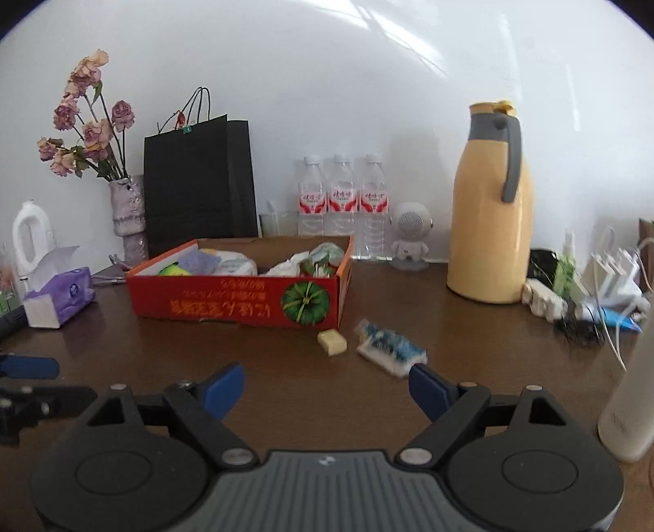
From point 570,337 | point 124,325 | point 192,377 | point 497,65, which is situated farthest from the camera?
point 497,65

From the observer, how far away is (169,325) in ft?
1.271

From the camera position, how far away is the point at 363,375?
28.9 centimetres

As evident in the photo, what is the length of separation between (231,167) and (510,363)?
0.567 m

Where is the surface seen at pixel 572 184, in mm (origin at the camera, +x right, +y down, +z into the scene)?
(563, -254, 504)

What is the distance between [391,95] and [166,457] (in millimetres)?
673

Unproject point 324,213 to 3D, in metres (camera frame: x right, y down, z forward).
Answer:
(-0.010, -0.163, 0.601)

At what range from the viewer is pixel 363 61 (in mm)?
503

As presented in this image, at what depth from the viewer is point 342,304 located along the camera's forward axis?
414 mm

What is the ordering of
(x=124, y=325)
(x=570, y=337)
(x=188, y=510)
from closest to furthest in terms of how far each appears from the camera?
(x=188, y=510) → (x=570, y=337) → (x=124, y=325)

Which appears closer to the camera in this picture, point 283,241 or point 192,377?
point 192,377

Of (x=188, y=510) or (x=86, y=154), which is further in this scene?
(x=86, y=154)

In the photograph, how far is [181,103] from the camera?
592 millimetres

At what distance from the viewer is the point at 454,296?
457 millimetres

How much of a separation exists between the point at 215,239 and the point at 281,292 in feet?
0.995

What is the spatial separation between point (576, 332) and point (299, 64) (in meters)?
0.720

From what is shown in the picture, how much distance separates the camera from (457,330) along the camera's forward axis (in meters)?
0.359

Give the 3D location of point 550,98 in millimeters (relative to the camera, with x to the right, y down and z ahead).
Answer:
(500, -443, 441)

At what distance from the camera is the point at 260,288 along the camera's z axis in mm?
356

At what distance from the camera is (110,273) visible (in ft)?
2.064

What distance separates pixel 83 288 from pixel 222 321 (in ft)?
1.080

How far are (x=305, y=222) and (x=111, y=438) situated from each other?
0.589 metres

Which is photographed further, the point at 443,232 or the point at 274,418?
the point at 443,232
